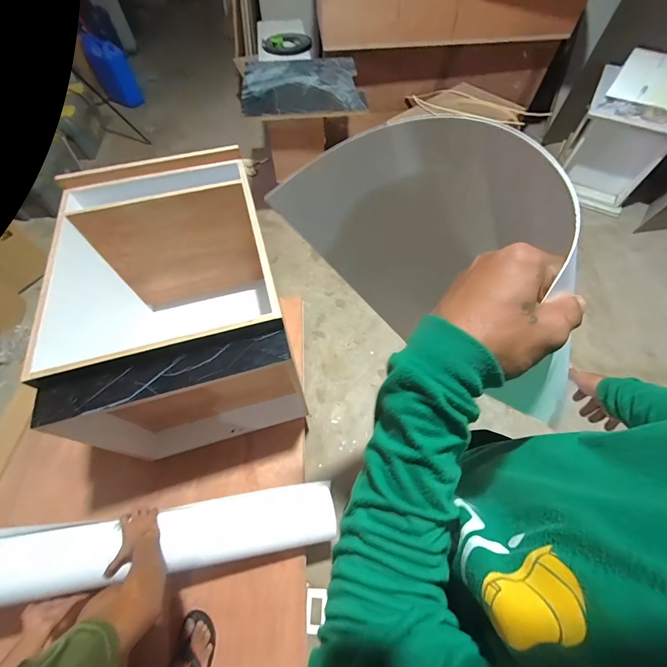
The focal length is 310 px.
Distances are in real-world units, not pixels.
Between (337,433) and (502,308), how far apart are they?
4.170ft

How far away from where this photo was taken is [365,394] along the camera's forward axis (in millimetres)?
1479

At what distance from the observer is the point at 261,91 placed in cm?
166.0

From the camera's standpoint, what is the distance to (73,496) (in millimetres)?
1150

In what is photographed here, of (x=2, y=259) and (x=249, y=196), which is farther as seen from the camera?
(x=2, y=259)

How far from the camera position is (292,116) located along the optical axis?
4.966 ft

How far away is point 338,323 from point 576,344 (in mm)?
1221

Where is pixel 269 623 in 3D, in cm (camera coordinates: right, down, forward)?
(-19.8, 89.7, 94.6)

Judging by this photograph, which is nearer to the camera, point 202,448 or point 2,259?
point 202,448

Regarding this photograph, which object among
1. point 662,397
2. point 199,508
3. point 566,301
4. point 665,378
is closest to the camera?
point 566,301

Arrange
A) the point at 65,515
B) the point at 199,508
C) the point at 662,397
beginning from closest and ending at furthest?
the point at 662,397
the point at 199,508
the point at 65,515

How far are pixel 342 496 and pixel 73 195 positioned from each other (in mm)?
1524

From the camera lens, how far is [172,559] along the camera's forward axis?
2.860 feet

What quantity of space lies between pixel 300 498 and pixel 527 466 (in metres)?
0.90

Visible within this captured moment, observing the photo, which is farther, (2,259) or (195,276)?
(2,259)

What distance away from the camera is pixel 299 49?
6.186 ft

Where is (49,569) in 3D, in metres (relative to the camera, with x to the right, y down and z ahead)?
(-0.787, 0.654, 0.850)

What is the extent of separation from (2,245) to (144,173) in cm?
113.2

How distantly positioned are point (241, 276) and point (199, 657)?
136.5 centimetres

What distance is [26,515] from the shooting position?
1.17 metres

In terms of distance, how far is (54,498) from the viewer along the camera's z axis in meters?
1.16

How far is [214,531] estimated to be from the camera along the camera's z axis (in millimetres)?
932

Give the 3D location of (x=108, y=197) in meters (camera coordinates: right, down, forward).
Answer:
(-0.852, -0.513, 1.159)
